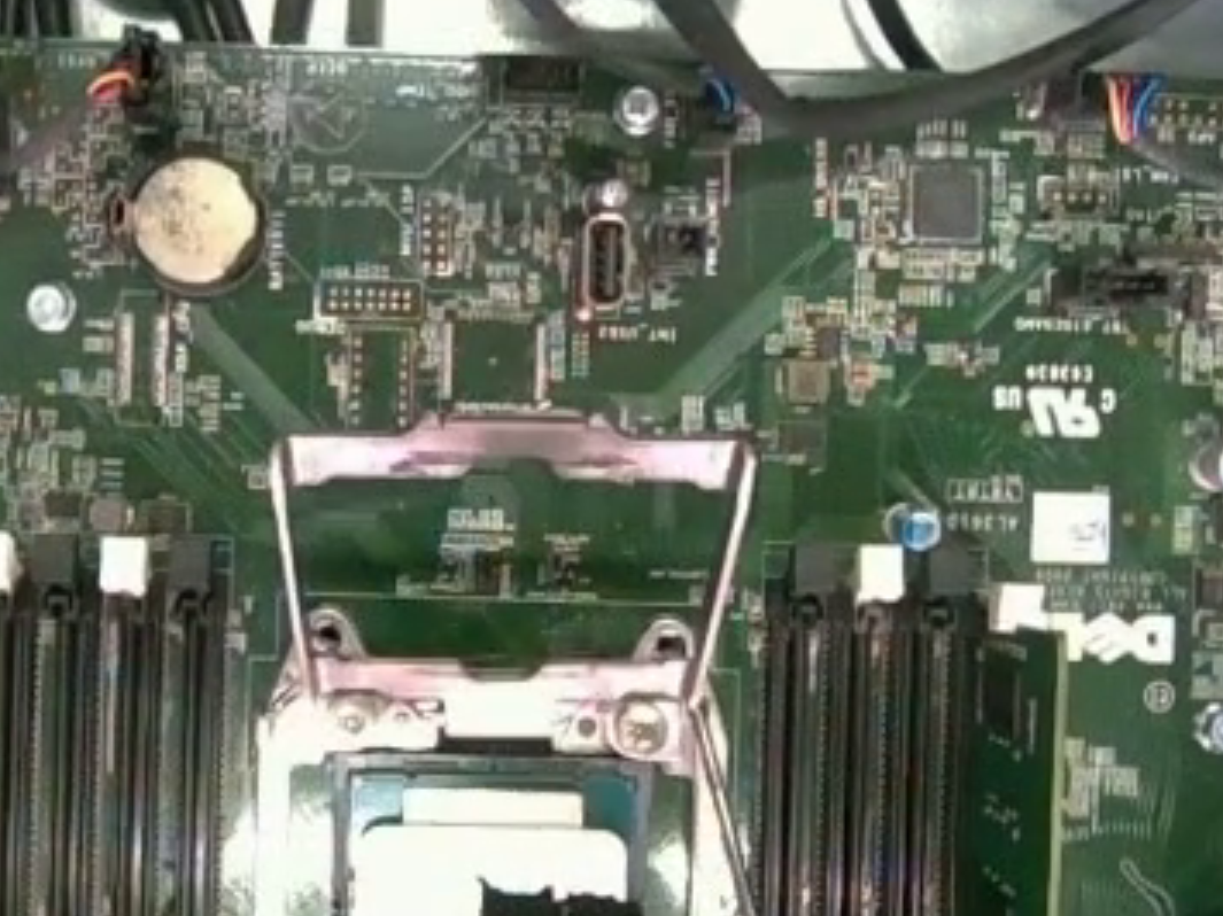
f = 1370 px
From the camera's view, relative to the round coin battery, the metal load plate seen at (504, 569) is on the right.
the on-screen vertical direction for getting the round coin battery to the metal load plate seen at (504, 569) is down
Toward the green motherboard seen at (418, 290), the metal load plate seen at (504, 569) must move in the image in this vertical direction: up.
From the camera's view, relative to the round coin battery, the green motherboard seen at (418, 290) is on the right.
